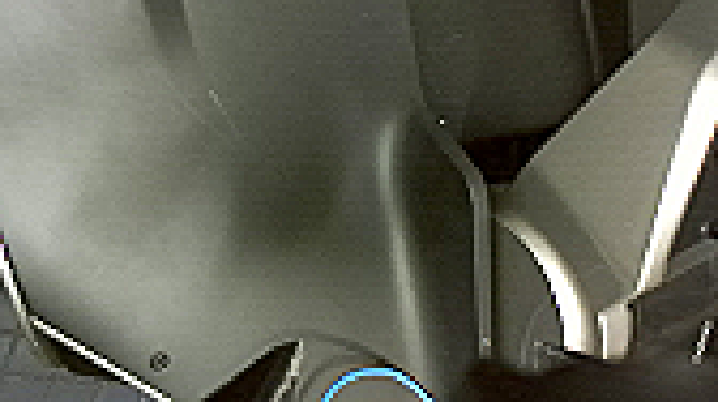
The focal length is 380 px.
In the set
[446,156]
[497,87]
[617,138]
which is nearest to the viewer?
[617,138]

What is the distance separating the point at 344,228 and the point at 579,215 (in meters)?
0.127

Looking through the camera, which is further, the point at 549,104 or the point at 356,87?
the point at 549,104

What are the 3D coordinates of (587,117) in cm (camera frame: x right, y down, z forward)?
(10.1, -4.1, 16.4)

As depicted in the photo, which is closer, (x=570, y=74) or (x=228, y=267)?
(x=228, y=267)

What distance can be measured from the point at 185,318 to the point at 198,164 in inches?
3.36

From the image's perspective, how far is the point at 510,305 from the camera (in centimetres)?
21.2

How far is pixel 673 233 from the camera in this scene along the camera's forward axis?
15.0 centimetres

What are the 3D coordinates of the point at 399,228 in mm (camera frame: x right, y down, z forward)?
(29, 11, 242)

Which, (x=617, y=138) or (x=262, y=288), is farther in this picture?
(x=262, y=288)

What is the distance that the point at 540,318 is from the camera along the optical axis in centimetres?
19.7

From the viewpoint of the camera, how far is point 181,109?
19.9 cm

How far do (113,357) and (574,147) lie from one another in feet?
0.821

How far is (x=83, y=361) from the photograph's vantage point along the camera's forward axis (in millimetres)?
196

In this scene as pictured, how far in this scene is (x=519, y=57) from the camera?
0.301 m

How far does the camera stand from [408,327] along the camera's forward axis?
10.22 inches

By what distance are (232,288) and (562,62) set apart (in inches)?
12.13

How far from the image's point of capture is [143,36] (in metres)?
0.188

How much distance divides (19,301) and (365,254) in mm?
178

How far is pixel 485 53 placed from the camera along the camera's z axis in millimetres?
290

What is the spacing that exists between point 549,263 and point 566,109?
197mm

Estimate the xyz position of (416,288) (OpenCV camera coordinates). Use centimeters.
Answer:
(4.1, 5.0, 24.9)

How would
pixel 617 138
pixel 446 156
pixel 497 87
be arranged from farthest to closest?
pixel 497 87 → pixel 446 156 → pixel 617 138
